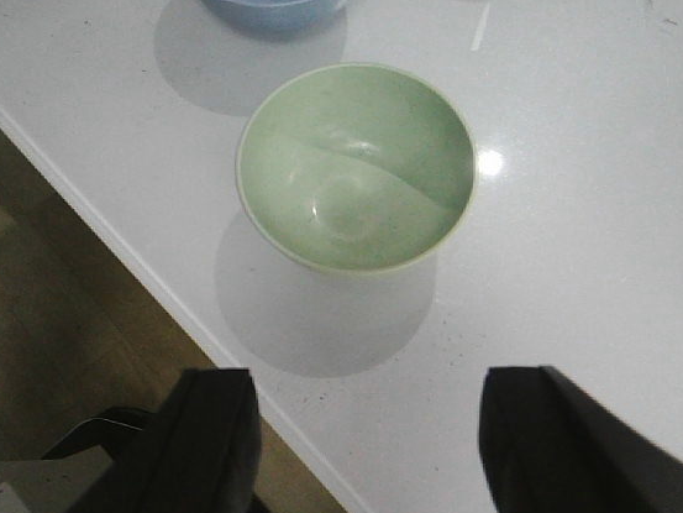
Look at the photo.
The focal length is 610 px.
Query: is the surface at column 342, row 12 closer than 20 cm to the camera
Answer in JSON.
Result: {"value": false}
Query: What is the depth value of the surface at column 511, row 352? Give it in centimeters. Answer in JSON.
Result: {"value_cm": 35.5}
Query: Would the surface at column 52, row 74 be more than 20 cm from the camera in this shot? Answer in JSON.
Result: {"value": true}
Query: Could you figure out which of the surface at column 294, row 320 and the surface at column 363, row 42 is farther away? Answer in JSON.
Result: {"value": "surface at column 363, row 42"}
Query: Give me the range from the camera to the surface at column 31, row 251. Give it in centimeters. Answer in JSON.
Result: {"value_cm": 115.5}
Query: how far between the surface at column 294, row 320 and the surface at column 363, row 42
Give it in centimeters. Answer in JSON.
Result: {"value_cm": 21.0}
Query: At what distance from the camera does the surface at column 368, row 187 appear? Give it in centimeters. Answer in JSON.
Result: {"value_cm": 37.8}
